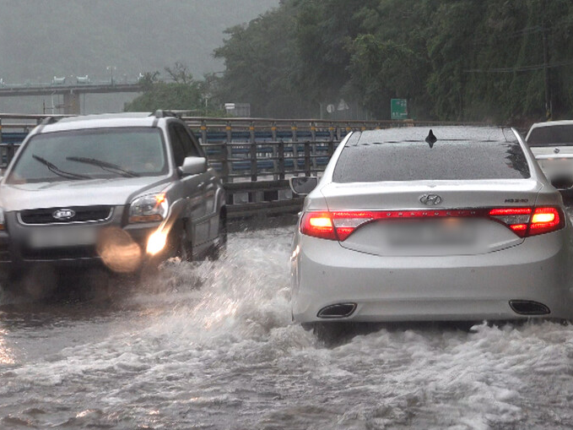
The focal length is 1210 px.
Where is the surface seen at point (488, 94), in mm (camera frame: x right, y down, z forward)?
(11375, -6812, 68944)

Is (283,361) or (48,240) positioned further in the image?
(48,240)

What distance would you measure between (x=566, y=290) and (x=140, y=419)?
287 cm

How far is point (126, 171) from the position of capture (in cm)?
1143

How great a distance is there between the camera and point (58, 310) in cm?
986

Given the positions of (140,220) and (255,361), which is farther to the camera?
(140,220)

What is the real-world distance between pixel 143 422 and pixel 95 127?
23.1 ft

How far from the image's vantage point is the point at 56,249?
33.4 feet

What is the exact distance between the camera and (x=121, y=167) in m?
11.5

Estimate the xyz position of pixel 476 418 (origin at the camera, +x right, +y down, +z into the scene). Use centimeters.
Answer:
(82, 88, 529)

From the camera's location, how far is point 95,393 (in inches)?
238

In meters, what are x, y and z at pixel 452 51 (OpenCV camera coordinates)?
(9.57, -9.39, 70.33)

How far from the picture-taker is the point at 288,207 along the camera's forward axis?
74.5ft

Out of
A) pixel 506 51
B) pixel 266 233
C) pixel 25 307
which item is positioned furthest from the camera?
pixel 506 51

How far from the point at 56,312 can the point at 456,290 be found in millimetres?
4072

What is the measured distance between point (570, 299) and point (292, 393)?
2.06 metres

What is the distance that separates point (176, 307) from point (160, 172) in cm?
221

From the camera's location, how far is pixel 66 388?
6.20 m

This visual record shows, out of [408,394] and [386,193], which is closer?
[408,394]

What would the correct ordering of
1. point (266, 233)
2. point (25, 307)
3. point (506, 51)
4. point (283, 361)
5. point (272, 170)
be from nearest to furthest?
point (283, 361) < point (25, 307) < point (266, 233) < point (272, 170) < point (506, 51)

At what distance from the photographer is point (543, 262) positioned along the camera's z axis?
272 inches

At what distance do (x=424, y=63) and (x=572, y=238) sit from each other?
71.1m

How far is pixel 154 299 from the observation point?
10169mm
